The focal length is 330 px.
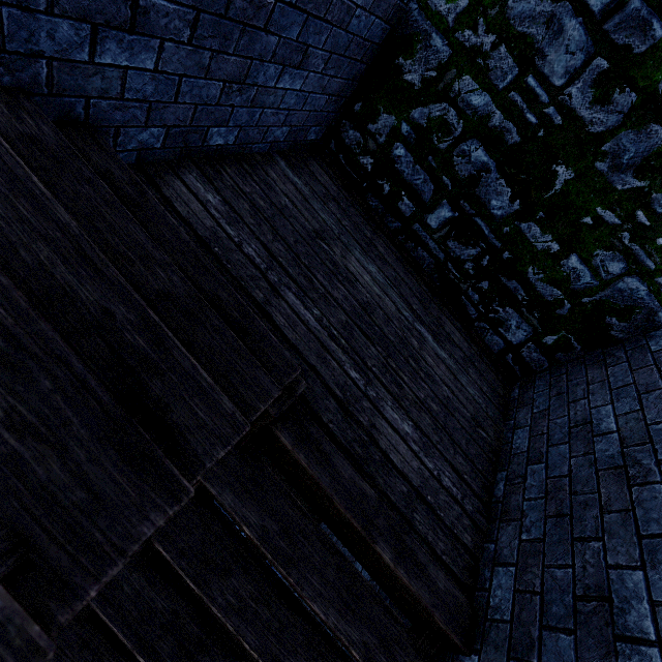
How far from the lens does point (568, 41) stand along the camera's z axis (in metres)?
2.77

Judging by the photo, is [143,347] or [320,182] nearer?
[143,347]

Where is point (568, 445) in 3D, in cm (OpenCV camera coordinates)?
(208, 100, 290)

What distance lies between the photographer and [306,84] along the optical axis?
3.09 metres

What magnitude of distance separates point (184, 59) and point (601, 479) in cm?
403

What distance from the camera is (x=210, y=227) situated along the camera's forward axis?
8.45 feet

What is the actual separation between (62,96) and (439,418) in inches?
136

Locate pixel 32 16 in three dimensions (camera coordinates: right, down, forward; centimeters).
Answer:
(-128, -135, 142)

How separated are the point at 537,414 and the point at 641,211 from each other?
2135mm

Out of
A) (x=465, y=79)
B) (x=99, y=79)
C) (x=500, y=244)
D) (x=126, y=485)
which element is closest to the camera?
(x=126, y=485)

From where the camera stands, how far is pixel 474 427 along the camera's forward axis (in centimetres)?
336

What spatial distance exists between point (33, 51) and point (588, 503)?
415 cm

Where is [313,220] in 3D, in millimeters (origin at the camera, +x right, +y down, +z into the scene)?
(-178, -1146, 3443)

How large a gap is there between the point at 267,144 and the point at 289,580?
3.74 metres

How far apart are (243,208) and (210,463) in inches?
93.5

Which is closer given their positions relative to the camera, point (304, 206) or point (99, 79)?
point (99, 79)

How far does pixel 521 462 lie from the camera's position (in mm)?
3113

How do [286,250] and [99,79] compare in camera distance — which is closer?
[99,79]

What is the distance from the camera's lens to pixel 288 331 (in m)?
2.53

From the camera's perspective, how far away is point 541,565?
2.24 meters

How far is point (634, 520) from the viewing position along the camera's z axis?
2.07 metres

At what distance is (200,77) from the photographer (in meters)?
2.23

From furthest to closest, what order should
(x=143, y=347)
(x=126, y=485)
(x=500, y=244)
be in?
1. (x=500, y=244)
2. (x=143, y=347)
3. (x=126, y=485)
